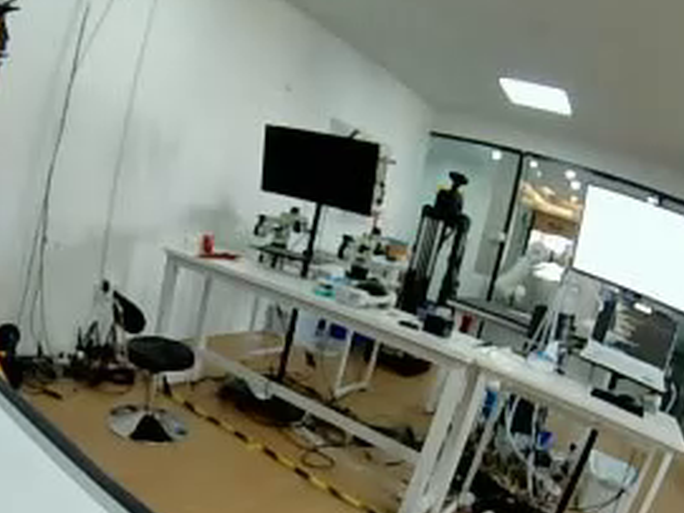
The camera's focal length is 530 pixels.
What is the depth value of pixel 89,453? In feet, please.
6 feet
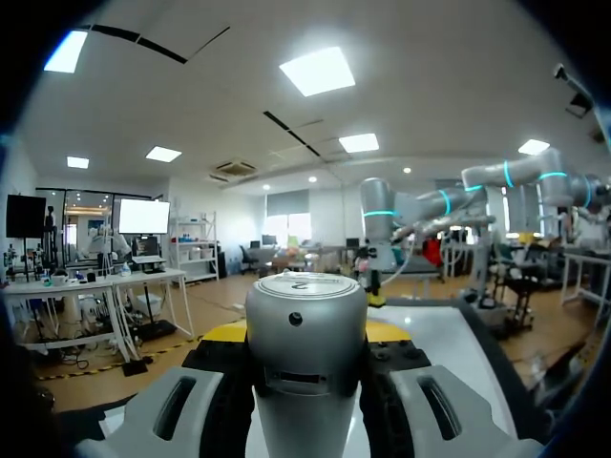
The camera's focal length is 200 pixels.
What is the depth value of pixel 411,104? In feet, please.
6 feet
